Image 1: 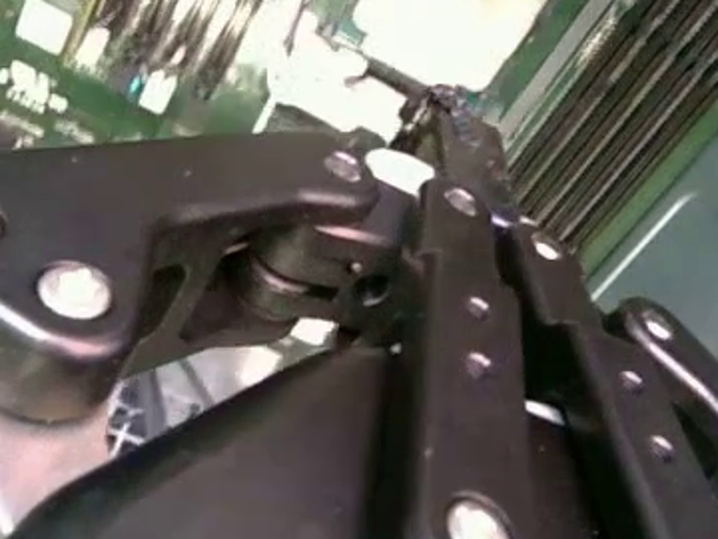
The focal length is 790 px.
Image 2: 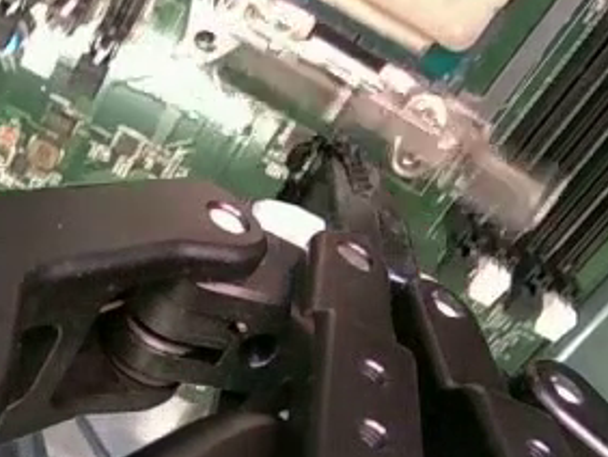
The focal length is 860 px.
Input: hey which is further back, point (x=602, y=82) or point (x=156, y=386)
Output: point (x=602, y=82)
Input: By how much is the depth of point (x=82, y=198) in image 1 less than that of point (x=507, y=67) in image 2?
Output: 11.1cm
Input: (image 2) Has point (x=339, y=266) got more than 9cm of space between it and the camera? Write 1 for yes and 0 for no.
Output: 1
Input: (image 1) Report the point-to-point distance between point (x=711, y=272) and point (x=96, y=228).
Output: 17.7cm
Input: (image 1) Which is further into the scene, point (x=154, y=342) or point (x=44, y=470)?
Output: point (x=154, y=342)
